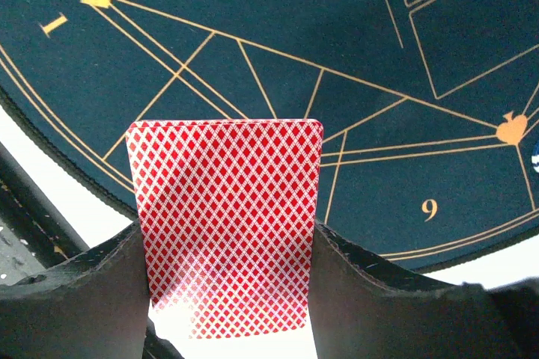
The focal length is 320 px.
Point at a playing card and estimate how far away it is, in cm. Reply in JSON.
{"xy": [225, 172], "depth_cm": 10.8}
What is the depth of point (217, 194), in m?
0.111
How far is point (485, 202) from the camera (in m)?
0.239
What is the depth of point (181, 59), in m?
0.199
